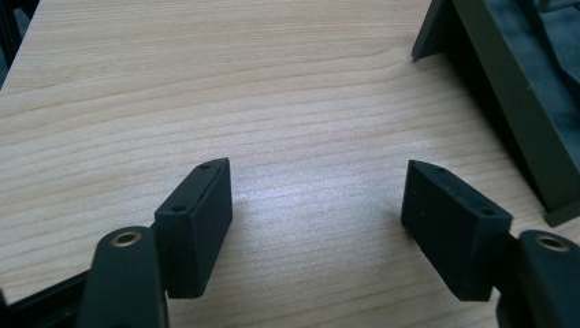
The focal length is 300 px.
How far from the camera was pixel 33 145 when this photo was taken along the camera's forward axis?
0.123 m

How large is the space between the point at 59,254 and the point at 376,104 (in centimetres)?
13.7

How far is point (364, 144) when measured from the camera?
0.125 meters

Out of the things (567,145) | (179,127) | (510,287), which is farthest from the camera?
(179,127)

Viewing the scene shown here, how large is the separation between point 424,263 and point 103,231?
0.113 metres

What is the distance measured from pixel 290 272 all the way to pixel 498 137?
0.345 feet

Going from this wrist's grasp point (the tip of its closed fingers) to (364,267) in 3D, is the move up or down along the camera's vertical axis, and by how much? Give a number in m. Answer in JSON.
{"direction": "down", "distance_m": 0.027}

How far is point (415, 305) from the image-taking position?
0.311 ft

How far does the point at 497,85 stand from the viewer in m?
0.111

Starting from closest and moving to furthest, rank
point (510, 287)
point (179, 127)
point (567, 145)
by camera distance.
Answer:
point (510, 287) < point (567, 145) < point (179, 127)

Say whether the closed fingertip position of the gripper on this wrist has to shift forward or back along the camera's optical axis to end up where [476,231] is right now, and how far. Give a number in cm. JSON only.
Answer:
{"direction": "back", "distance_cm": 5.0}

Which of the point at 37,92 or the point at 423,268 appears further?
the point at 37,92

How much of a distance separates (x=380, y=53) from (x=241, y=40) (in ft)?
0.239

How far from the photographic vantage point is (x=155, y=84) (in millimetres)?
140

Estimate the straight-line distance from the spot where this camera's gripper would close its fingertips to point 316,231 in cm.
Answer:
1.8

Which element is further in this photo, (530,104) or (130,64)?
(130,64)

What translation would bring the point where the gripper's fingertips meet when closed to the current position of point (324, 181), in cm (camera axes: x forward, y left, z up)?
(0.2, -0.4, 0.1)

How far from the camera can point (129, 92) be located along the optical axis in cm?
13.7

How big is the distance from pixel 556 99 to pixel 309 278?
0.104m

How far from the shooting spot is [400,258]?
0.334 ft

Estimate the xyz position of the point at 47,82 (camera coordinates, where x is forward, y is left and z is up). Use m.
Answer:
(0.140, 0.115, 0.039)

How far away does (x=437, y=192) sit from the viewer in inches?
2.99

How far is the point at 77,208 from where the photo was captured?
0.359 feet

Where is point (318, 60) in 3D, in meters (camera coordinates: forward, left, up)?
(0.149, -0.014, 0.052)

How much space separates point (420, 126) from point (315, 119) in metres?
0.046

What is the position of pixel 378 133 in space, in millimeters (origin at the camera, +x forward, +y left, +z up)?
(127, -38, 13)
